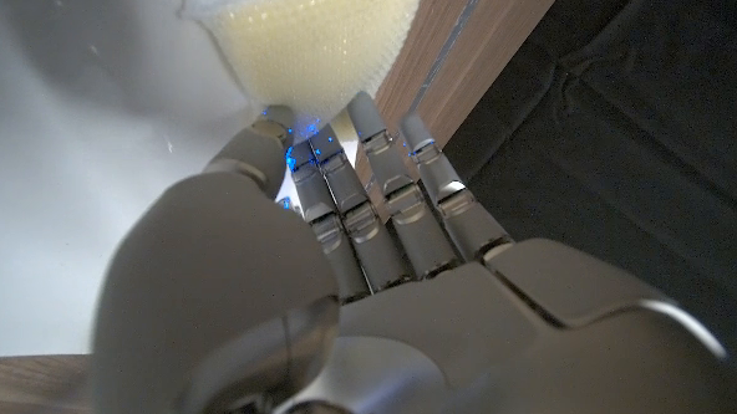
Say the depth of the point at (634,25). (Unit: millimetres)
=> 361
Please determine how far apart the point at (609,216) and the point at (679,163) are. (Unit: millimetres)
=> 102
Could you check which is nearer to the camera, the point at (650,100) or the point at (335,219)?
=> point at (335,219)
